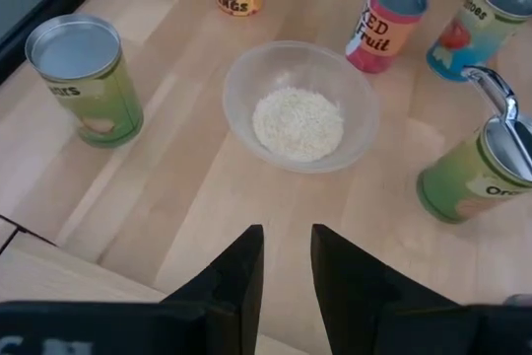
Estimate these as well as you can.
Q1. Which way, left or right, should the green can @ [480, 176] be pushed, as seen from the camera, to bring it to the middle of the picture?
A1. Left.

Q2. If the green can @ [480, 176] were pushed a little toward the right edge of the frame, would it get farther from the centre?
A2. Yes.

